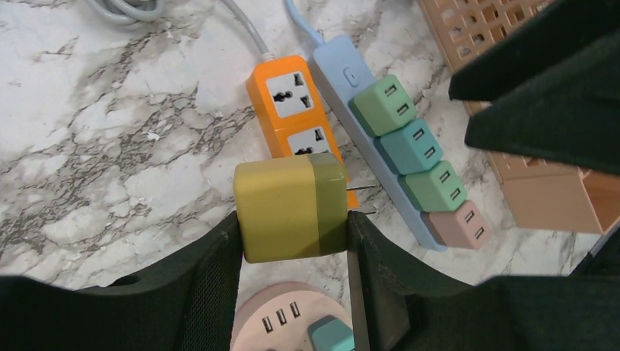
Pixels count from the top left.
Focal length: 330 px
What's the z-distance of the surface at (185, 311) from the camera? Use a full sentence.
The camera is separated from the surface at (185, 311) by 69mm.
Please tell me the depth of the surface at (246, 243) as seen from the camera. Use a full sentence.
In this image, the depth of the surface at (246, 243) is roughly 133mm.
Any idea how far the surface at (318, 206) is from the surface at (382, 218)? Use a full sentence.
Between the surface at (318, 206) and the surface at (382, 218), the distance is 216mm.
How far off is the surface at (509, 170) from whoever took this picture? Use a full sentence.
The camera is separated from the surface at (509, 170) by 378mm.
I'd like to know which is nearer the camera: the surface at (299, 119) or the surface at (318, 206). Use a full sentence.
Of the surface at (299, 119) and the surface at (318, 206), the camera is closer to the surface at (318, 206).
